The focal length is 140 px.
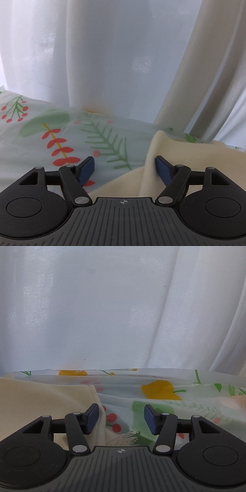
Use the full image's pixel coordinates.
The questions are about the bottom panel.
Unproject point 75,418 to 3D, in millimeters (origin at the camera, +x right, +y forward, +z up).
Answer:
(-31, 85, -32)

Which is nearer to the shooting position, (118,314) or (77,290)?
(77,290)

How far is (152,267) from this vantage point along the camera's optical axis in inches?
6.71

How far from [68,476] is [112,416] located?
12.7 centimetres

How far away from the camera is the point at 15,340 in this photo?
0.653ft

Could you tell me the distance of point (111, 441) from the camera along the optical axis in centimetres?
12.7

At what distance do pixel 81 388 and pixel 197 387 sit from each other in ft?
0.710

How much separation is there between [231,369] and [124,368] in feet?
1.167

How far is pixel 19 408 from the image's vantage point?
0.139 m

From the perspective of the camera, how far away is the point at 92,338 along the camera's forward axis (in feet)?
0.784

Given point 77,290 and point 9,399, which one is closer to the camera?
point 9,399

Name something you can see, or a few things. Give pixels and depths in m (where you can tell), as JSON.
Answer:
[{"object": "frayed fringe", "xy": [125, 438], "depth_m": 0.139}, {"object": "floral cloth", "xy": [176, 397]}, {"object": "garment", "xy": [25, 401], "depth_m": 0.149}]

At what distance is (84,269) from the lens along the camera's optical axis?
16.1 centimetres

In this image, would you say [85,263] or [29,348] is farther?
[29,348]

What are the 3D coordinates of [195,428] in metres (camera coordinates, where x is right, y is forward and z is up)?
(0.042, 0.069, -0.034)

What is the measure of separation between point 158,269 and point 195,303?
0.093 metres

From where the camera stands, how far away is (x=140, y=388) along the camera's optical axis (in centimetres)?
24.5

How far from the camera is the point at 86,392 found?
0.166 m
